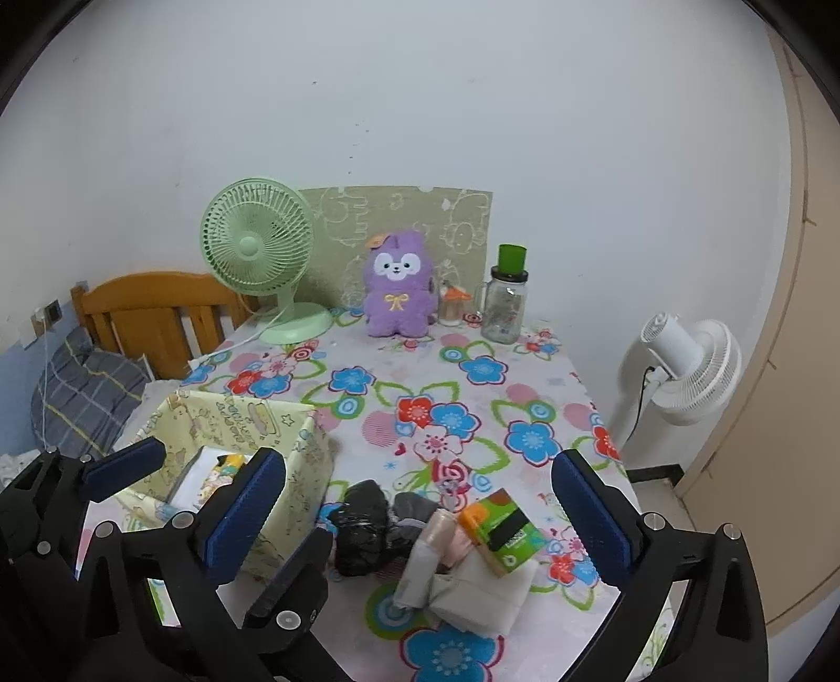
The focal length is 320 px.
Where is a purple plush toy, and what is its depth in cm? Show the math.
Location: (400, 301)
Edge pixels: (365, 283), (431, 283)
Size in pixels = 431 - 365 = 66 px
Real size ≈ 13.2 cm
Distance = focal length · real size / size in pixels = 320 · 13.2 / 66 = 64.0 cm
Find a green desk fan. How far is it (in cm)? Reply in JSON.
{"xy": [258, 237], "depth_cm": 45.4}
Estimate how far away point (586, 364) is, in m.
0.809
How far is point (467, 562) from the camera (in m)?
0.246
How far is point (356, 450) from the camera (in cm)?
38.7
